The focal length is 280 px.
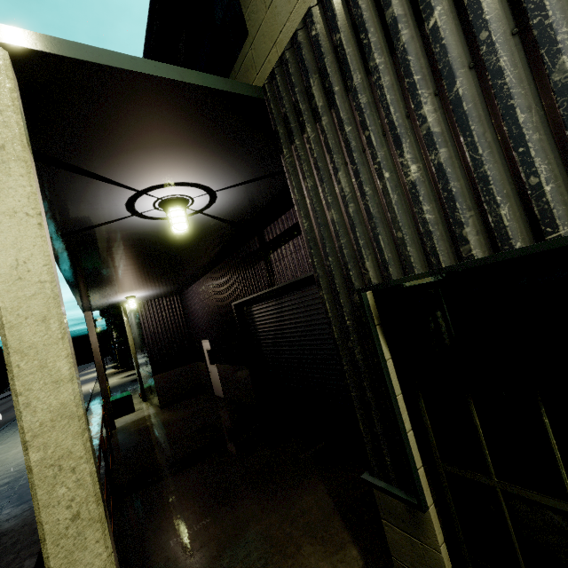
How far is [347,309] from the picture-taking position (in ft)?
7.15

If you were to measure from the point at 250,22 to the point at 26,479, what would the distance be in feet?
43.9

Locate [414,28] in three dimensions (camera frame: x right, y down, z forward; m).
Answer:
(0.66, -1.30, 1.45)

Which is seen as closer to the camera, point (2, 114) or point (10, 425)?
point (2, 114)

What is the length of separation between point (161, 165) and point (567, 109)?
3231mm

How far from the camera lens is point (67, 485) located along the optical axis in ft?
4.55

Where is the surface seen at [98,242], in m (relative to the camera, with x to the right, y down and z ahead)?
(-3.14, -0.70, 4.79)

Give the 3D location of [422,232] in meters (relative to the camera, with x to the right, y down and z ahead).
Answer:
(0.78, -0.29, 1.60)

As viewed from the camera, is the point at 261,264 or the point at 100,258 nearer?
the point at 100,258

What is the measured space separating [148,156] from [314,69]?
1848 mm

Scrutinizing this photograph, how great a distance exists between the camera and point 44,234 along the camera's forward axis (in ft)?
5.10

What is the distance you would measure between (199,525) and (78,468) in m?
4.33

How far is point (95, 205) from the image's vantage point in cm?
358

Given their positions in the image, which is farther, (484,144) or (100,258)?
(100,258)

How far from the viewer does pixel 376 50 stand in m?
1.63

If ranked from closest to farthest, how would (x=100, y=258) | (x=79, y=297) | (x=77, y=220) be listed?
1. (x=77, y=220)
2. (x=100, y=258)
3. (x=79, y=297)

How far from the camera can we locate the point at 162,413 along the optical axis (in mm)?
11938

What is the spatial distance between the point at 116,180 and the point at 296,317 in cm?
462

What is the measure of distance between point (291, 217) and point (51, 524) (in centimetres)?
523

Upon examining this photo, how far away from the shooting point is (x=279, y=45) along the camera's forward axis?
7.47 feet

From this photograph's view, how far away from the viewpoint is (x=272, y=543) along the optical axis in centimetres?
384

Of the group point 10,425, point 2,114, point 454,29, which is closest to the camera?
point 454,29

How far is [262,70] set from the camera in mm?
2506
